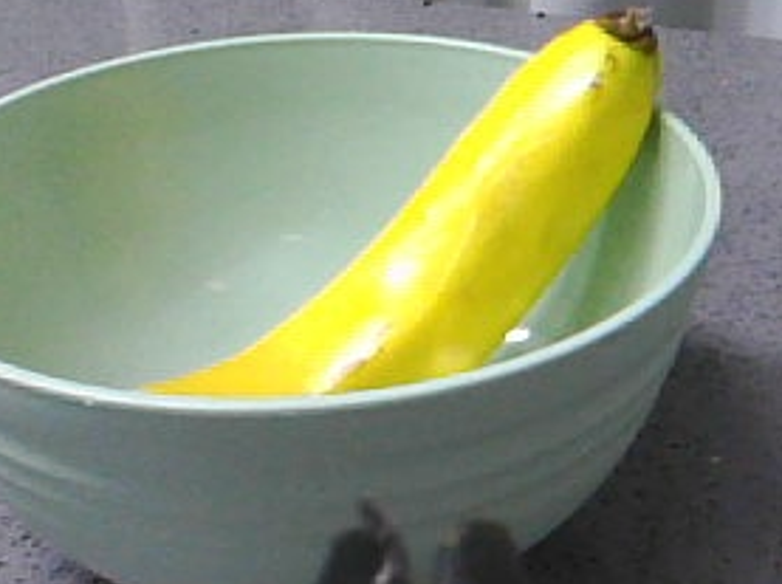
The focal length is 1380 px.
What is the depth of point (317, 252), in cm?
41.5
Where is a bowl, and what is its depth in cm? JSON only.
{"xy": [100, 232], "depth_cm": 39.5}
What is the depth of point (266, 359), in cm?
35.0
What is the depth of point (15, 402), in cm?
25.8
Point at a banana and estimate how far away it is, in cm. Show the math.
Pixel: (509, 204)
Edges: (401, 206), (508, 330)
Apparent size = sqrt((508 - 401)**2 + (330 - 206)**2) = 164 px
True size ~ 4.2 cm
Depth = focal length * true size / apparent size = 1380 * 4.2 / 164 = 35.3 cm
